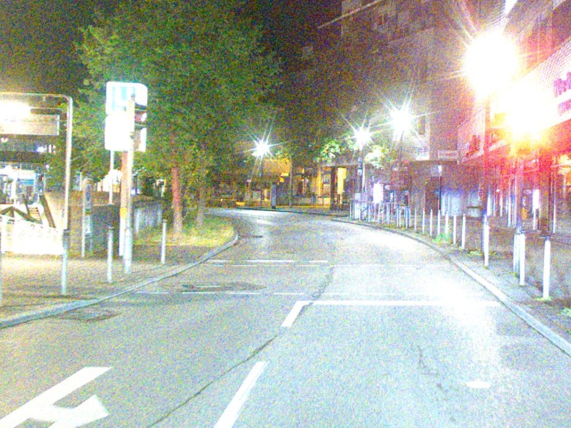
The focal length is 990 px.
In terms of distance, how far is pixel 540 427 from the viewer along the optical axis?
654 centimetres

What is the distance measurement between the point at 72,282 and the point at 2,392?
29.8 ft

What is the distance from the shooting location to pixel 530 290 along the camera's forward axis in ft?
50.1

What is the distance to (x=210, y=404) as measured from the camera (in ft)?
24.7

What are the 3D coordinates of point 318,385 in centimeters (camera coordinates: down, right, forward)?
(133, 27, 814)

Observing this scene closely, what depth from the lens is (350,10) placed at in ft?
251

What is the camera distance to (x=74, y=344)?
34.7 ft

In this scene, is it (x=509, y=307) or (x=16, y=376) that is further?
(x=509, y=307)

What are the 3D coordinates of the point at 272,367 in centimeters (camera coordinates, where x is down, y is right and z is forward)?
(130, -11, 897)

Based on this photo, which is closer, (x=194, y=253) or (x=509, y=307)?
(x=509, y=307)

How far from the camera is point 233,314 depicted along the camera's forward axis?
12976 millimetres

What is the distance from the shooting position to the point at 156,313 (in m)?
13.0

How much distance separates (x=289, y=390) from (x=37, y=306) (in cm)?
579

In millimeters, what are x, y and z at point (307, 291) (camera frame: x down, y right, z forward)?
(1185, 348, 16004)

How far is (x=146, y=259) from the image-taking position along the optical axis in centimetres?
2302

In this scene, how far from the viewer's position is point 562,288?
15.5 metres

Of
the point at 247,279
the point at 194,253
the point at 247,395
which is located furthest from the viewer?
the point at 194,253

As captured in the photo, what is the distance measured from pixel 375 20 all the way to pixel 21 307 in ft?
201

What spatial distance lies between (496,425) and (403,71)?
58526 mm

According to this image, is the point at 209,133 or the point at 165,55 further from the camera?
the point at 209,133

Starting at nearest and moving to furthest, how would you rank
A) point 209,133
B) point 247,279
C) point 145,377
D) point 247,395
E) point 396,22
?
point 247,395 → point 145,377 → point 247,279 → point 209,133 → point 396,22

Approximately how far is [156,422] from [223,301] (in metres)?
7.58

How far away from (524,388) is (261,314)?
5.58 meters
